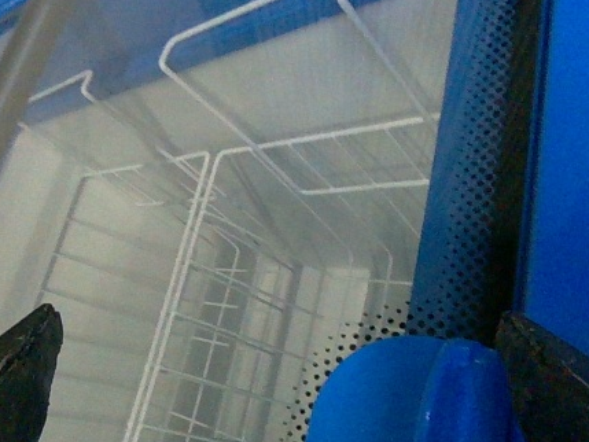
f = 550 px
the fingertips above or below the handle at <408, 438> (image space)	above
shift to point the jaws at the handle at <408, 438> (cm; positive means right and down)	2.3, 1.6
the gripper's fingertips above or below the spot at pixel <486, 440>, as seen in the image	above
